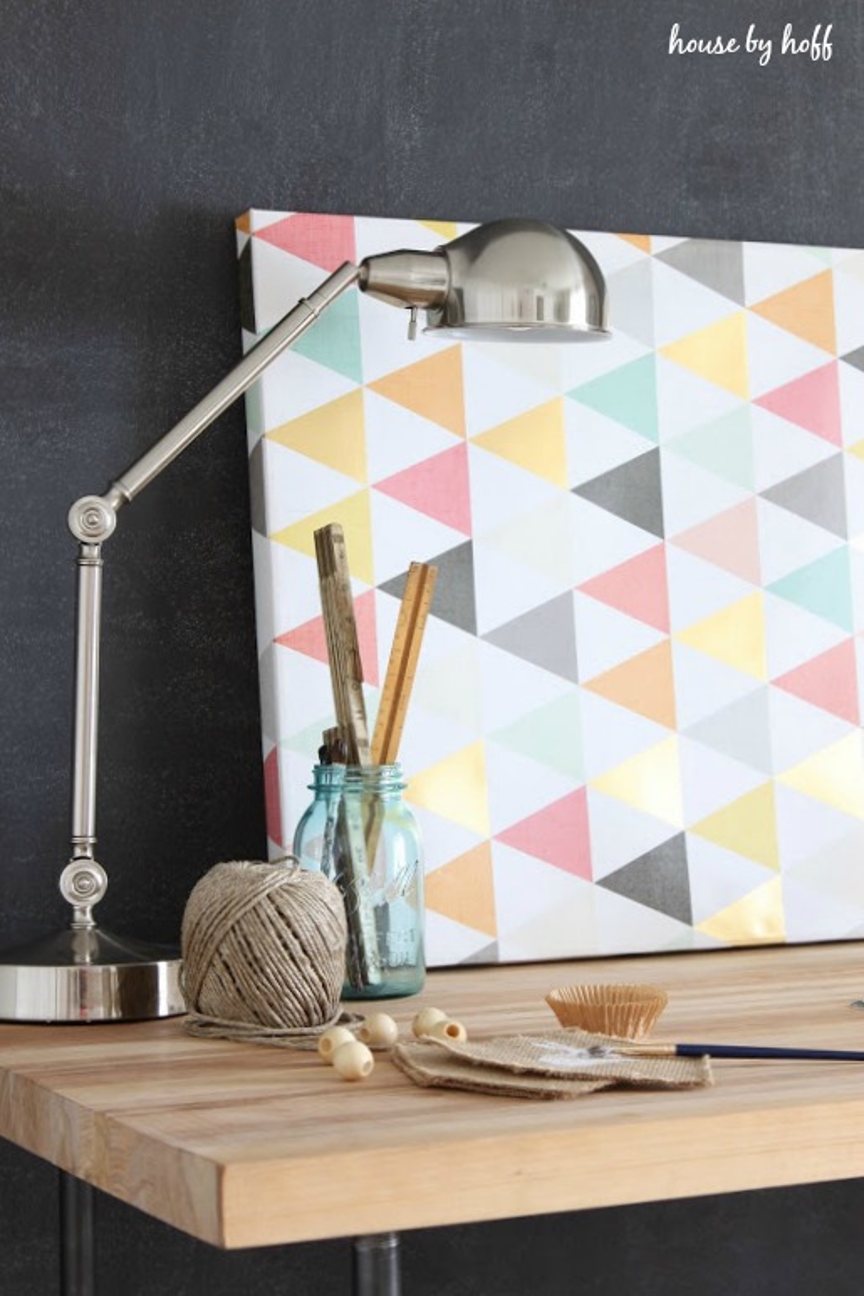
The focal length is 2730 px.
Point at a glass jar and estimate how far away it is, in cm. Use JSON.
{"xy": [369, 873], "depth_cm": 164.0}
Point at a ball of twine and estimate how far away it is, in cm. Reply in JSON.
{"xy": [262, 952], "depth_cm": 148.5}
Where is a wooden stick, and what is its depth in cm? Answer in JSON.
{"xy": [403, 662], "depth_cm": 168.8}
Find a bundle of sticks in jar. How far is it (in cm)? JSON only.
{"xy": [356, 727], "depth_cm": 166.8}
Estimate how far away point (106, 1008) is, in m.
1.558
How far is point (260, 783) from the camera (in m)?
1.822
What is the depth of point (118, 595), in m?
1.800
